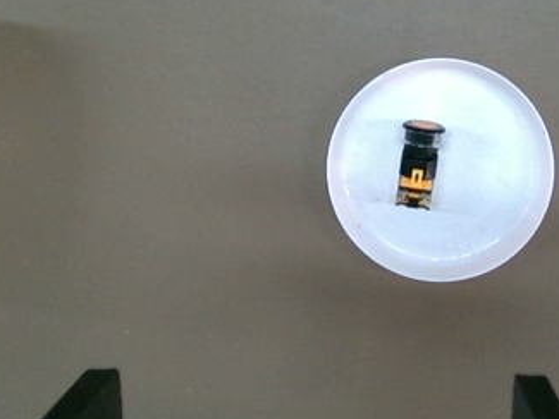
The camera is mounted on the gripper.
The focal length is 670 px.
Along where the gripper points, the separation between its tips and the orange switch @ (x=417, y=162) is 37.4 centimetres.
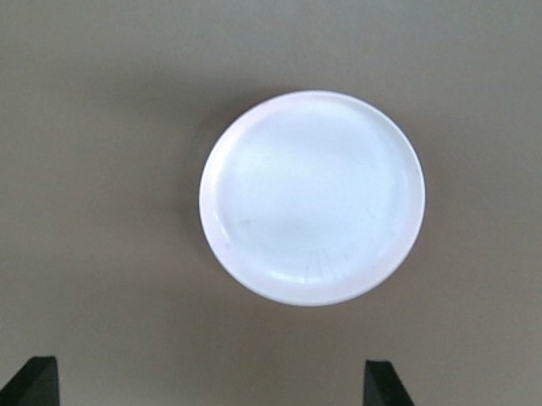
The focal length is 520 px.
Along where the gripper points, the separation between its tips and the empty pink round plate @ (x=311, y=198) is 28.2 centimetres.
